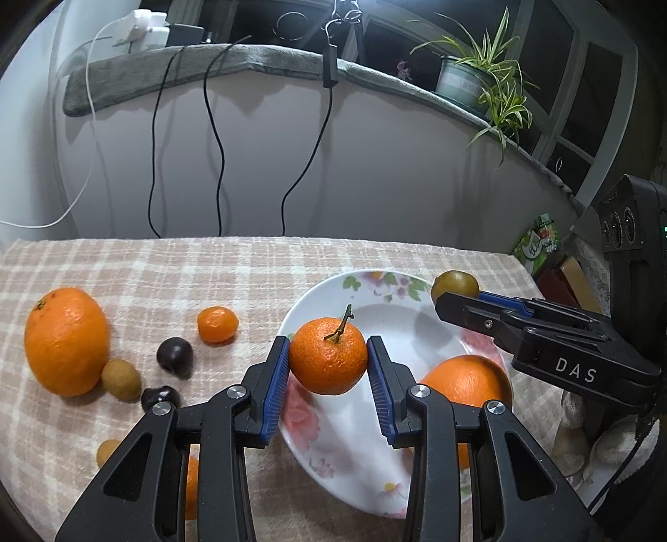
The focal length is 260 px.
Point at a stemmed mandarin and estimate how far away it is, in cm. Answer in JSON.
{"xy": [328, 355], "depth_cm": 10.3}
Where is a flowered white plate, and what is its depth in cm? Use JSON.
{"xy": [400, 317], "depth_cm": 19.9}
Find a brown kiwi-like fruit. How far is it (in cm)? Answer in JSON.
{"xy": [121, 380], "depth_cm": 10.4}
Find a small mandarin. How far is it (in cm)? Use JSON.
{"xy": [218, 324], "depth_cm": 15.2}
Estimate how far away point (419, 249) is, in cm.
31.3
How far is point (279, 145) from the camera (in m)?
0.346
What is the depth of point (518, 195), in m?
0.528
